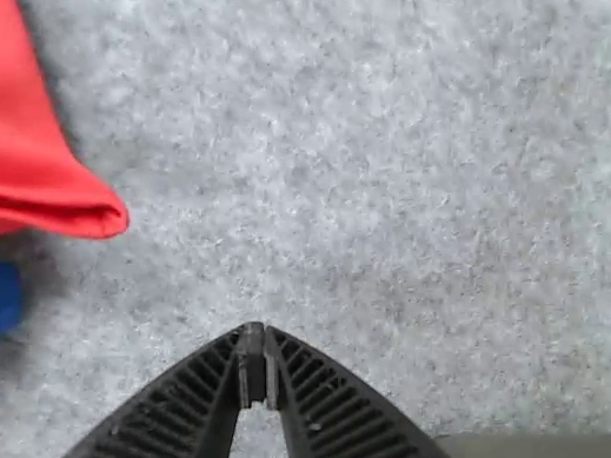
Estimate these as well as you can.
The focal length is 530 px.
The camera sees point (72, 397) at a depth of 14.8 cm.
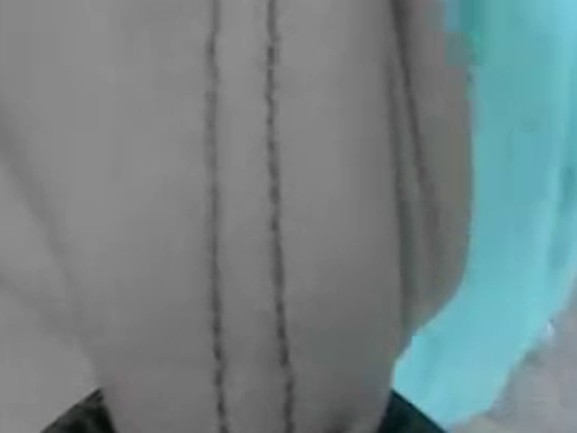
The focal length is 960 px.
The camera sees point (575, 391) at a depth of 22.6 cm.
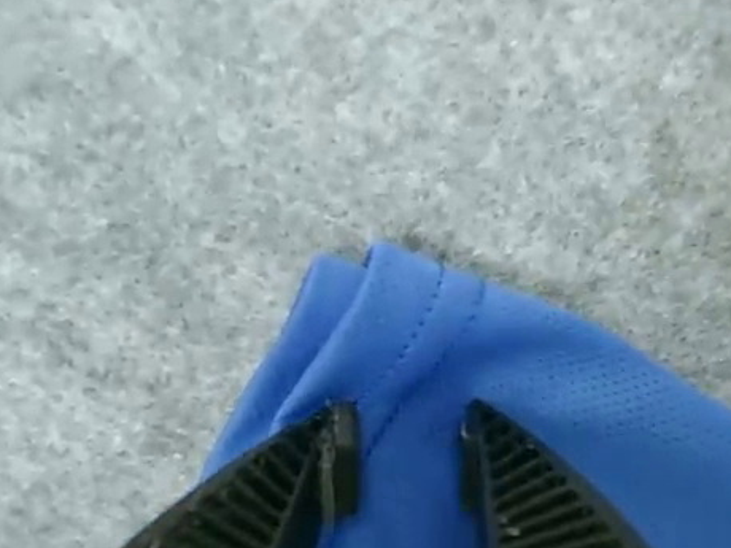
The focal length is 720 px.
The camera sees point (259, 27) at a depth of 12.0 cm.
